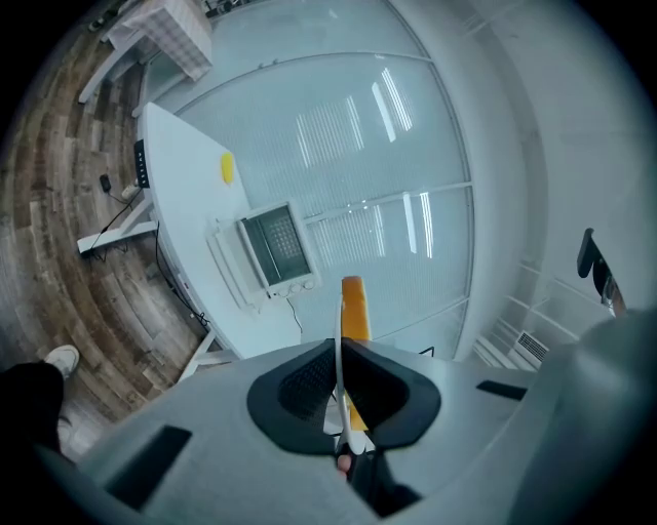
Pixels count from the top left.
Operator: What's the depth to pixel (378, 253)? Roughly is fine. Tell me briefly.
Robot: Pixel (378, 253) appears at a camera distance of 101cm.
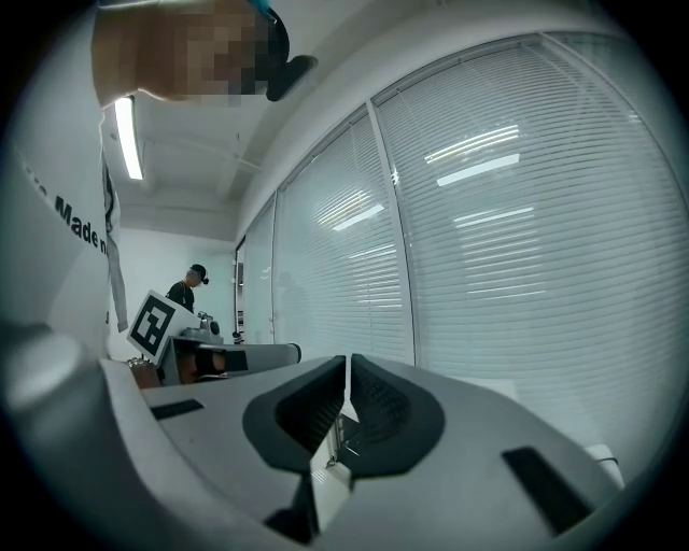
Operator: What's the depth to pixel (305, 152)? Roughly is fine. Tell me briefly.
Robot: Pixel (305, 152) appears at a camera distance of 104cm.
